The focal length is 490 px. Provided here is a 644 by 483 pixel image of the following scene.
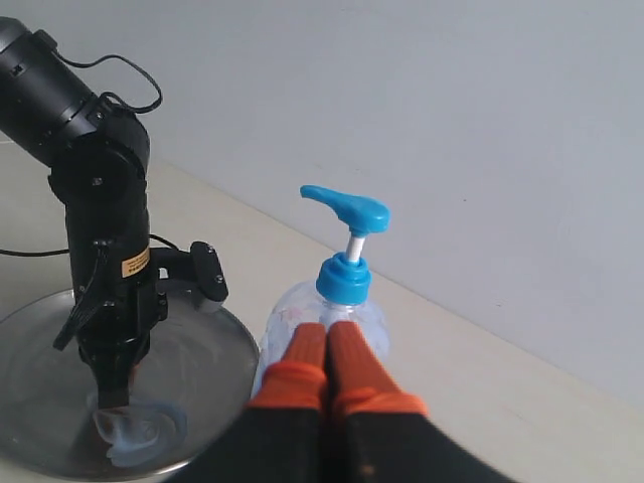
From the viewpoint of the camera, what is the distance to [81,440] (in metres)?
0.410

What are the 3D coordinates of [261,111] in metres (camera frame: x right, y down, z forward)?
(-0.091, -0.172, 0.769)

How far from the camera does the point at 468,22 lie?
0.566 m

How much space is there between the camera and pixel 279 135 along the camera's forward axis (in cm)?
76.8

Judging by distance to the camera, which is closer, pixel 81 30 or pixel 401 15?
pixel 401 15

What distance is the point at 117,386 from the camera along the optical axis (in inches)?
15.12

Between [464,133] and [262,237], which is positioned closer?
[464,133]

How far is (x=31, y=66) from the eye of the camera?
28.8cm

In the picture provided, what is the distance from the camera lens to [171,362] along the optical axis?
507 mm

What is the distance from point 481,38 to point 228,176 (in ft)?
1.529

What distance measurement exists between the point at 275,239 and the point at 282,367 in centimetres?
69.6

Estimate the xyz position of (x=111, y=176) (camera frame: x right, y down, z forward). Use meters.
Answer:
(-0.131, -0.028, 0.312)

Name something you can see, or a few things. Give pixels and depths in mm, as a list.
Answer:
- pale wall [453,121]: 616 mm
- bottle [347,277]: 322 mm

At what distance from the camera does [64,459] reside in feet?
1.285

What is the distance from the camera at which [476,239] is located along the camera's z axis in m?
0.654

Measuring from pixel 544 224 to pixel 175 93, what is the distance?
0.618 meters

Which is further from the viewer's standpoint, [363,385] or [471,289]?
[471,289]

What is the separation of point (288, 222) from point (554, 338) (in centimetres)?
42.3
